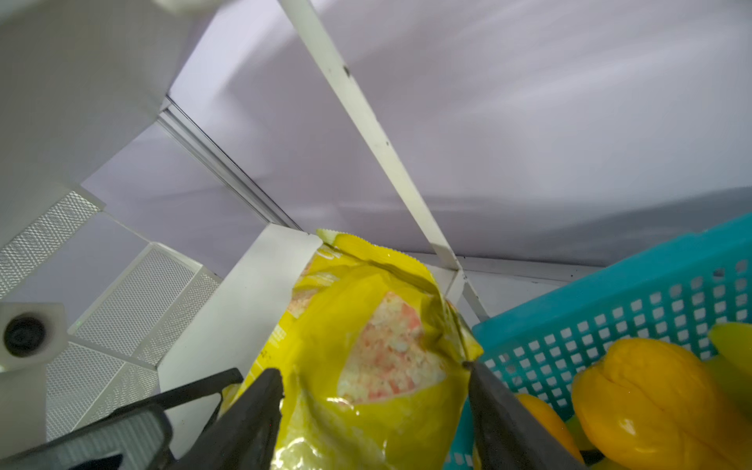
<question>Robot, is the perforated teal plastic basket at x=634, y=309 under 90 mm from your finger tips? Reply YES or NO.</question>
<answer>NO.</answer>
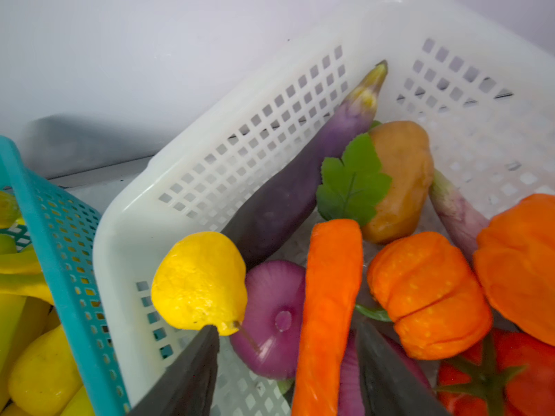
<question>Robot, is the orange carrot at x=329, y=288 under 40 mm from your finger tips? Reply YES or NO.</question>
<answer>NO.</answer>
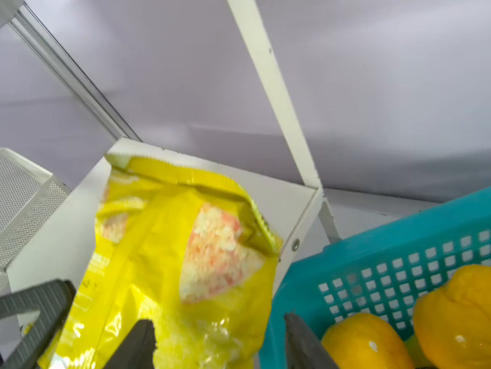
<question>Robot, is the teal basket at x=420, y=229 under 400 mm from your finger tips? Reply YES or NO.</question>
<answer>YES.</answer>
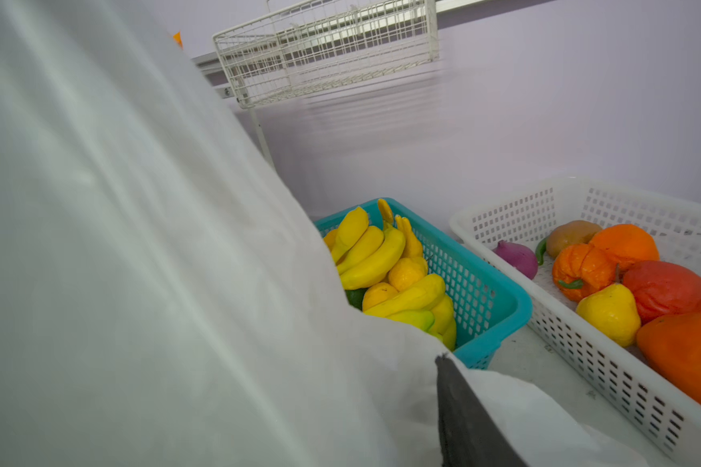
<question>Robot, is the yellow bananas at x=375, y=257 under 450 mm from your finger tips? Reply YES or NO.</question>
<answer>YES.</answer>
